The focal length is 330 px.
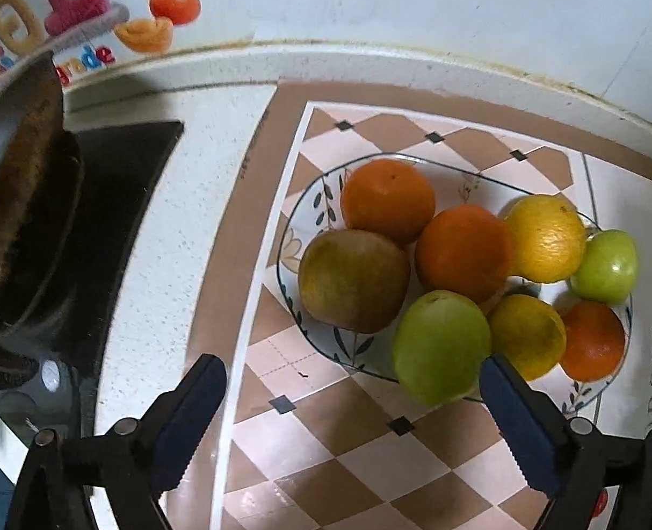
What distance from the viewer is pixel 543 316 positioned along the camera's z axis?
0.15 meters

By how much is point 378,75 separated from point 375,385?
28.1 centimetres

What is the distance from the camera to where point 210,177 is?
0.28m

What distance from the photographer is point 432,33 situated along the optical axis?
0.768 ft

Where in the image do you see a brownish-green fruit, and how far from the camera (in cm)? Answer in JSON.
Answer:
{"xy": [354, 279], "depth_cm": 17.1}

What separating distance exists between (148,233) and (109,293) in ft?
0.22

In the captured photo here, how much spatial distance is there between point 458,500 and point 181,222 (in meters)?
0.32

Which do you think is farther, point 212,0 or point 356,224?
point 212,0

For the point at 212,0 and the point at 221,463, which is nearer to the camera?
the point at 221,463

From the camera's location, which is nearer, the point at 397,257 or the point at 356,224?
the point at 397,257

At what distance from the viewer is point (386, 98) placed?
0.955 feet

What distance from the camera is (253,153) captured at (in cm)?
28.6

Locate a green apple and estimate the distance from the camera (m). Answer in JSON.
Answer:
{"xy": [440, 346], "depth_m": 0.149}

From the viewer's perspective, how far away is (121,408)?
8.94 inches

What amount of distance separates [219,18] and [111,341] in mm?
325

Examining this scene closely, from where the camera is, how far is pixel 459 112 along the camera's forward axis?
27.9 cm

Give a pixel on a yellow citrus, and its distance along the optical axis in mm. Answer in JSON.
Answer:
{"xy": [545, 239], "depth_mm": 172}

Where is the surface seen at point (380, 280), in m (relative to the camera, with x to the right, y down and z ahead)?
(0.029, 0.008, 0.172)

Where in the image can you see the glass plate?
(290, 242)

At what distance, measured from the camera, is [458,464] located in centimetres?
18.9

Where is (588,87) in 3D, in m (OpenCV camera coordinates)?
(0.264, -0.182, 0.218)
